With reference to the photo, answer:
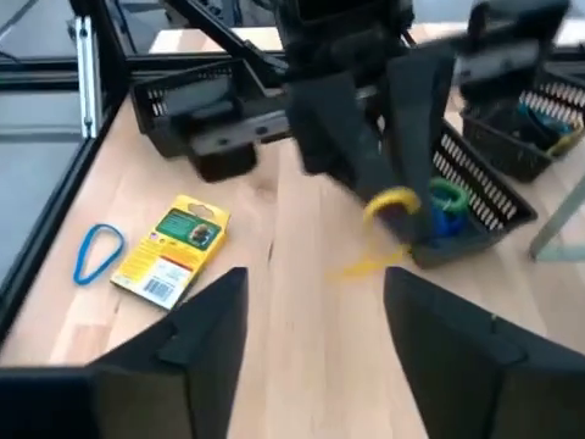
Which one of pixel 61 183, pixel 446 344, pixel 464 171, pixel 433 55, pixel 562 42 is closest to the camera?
pixel 446 344

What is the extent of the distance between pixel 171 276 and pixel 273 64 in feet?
1.113

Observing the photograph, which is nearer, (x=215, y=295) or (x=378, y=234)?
(x=215, y=295)

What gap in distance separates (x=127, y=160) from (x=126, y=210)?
84 millimetres

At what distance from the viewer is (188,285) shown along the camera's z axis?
1.194ft

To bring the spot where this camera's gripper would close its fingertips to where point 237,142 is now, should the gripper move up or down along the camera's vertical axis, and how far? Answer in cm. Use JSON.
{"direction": "up", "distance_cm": 5.7}

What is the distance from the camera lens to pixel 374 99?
189 millimetres

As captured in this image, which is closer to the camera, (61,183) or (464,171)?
(464,171)

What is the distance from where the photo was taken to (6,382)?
33mm

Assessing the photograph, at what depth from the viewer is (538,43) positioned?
0.188m

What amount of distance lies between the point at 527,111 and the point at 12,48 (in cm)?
289.0

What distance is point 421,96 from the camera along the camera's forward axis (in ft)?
0.547

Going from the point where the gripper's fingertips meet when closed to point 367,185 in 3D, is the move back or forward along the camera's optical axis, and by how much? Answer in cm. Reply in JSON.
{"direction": "forward", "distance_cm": 5.0}

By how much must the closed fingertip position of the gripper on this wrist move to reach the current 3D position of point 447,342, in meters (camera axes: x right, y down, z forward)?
(0.021, 0.005, -0.036)

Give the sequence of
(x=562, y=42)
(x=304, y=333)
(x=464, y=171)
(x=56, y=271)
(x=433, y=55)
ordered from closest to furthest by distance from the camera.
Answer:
(x=433, y=55) < (x=304, y=333) < (x=56, y=271) < (x=464, y=171) < (x=562, y=42)

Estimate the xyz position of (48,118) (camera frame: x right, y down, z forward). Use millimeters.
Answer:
(-1203, -495, 1904)

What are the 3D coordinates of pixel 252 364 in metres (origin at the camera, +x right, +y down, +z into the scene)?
(-0.033, 0.119, 0.325)

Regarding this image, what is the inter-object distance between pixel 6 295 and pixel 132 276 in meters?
0.122

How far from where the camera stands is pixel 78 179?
0.471m

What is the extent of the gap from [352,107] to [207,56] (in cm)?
49.6

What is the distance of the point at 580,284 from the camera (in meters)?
0.364

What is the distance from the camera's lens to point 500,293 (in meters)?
0.361

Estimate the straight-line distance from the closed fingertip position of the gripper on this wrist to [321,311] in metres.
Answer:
0.252

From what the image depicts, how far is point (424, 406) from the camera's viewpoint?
3.32 inches

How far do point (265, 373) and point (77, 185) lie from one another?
323 millimetres

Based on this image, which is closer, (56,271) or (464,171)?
(56,271)

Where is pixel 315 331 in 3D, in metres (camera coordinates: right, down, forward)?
(0.019, 0.096, 0.342)
